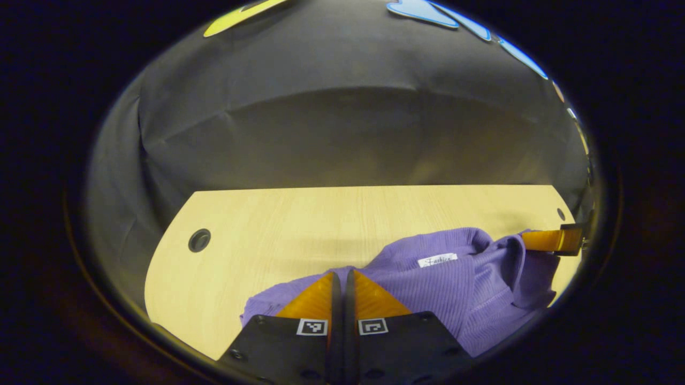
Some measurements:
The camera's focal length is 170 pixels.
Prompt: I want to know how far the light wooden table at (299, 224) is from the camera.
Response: Maybe 237 mm.

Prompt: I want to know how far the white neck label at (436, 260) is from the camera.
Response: Maybe 161 mm.

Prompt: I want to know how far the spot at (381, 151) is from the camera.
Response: Maybe 267 mm.

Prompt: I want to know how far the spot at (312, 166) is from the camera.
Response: Maybe 294 mm.

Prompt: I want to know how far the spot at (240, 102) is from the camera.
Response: Maybe 218 mm.

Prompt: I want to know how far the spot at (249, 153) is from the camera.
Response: Maybe 284 mm.

